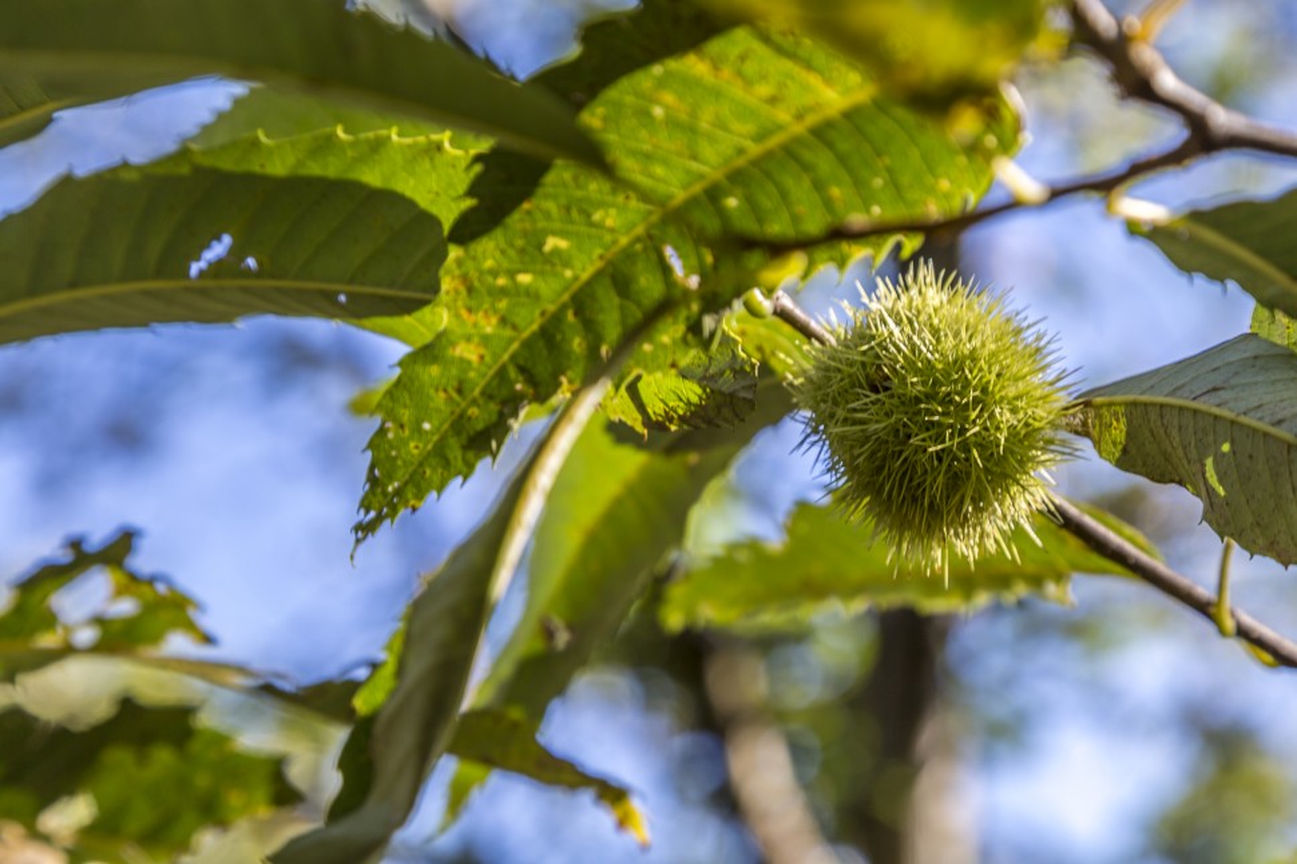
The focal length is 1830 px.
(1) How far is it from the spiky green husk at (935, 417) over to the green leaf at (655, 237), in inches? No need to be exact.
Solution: 3 inches
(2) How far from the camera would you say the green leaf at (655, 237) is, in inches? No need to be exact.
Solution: 14 inches
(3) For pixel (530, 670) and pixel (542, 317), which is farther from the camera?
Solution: pixel (530, 670)
